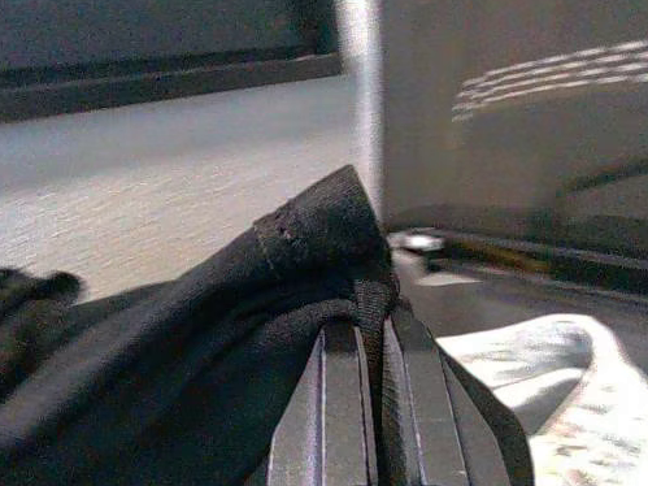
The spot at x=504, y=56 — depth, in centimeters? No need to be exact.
approx. 39 centimeters
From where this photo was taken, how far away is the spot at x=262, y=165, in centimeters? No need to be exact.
approx. 54 centimeters
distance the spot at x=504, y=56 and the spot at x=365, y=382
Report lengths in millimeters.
approx. 367 millimeters
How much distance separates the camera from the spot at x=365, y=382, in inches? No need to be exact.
approx. 3 inches
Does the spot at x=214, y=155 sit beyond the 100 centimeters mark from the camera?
no
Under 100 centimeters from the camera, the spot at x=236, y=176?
yes
